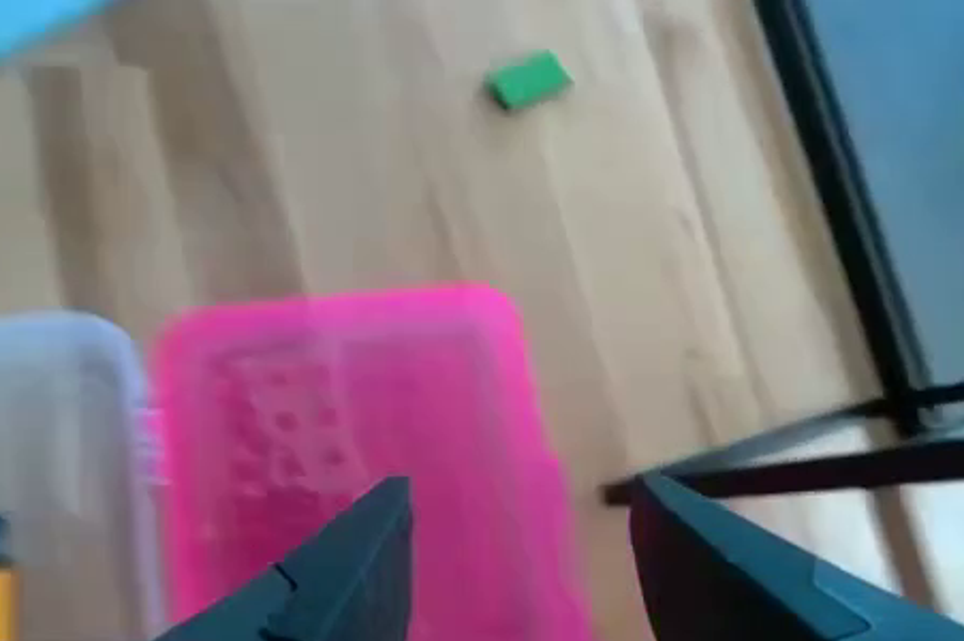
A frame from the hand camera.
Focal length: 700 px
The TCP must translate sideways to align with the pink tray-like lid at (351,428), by 2.3 in to the left.
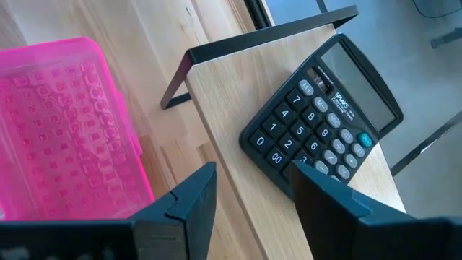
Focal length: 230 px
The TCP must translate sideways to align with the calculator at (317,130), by 2.6 in to the right.
